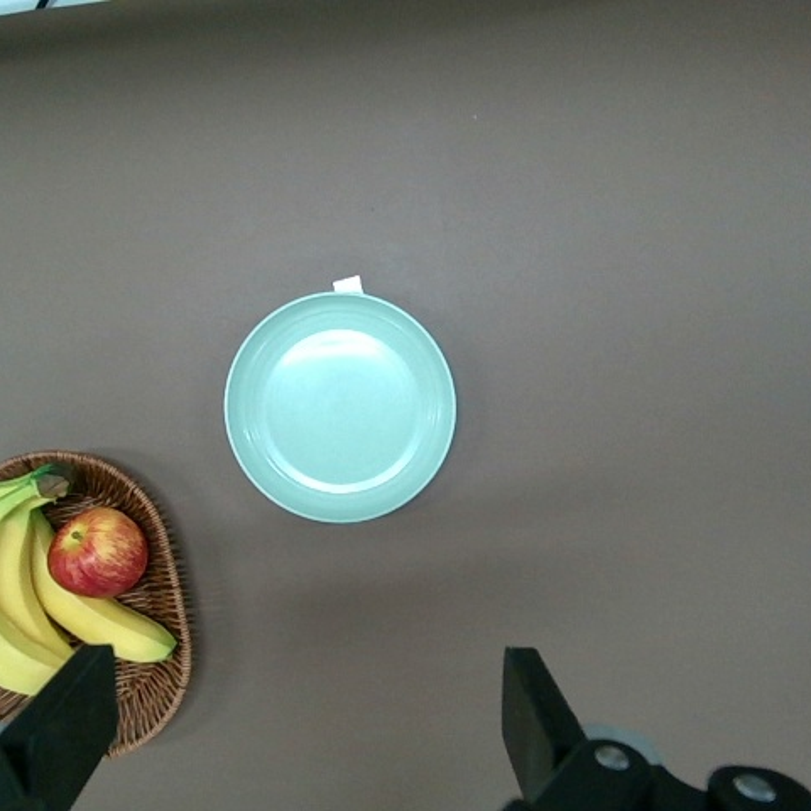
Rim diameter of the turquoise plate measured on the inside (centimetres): 18.5cm
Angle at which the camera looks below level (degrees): 87°
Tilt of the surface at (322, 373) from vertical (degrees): 89°
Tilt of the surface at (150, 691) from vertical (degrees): 64°
